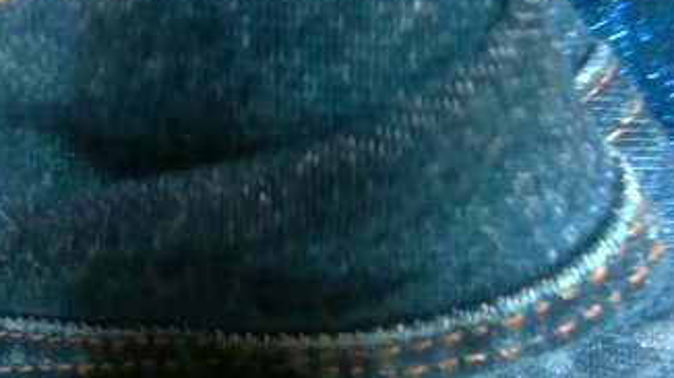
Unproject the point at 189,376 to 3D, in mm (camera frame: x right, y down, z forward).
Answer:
(-21, 26, 93)

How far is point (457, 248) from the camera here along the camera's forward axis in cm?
9.9

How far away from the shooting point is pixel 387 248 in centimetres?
9.6

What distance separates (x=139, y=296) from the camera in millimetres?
92

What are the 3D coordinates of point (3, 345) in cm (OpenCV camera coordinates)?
(-4.6, 2.2, 8.7)

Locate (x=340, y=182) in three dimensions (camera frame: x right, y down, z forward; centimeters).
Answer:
(0.0, -0.1, 9.4)

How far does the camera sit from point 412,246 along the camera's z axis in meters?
0.097

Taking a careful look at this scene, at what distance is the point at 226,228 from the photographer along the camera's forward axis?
93mm

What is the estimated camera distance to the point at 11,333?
0.088 meters

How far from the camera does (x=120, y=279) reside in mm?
92

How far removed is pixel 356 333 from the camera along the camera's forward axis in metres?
0.096

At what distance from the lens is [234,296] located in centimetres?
9.4
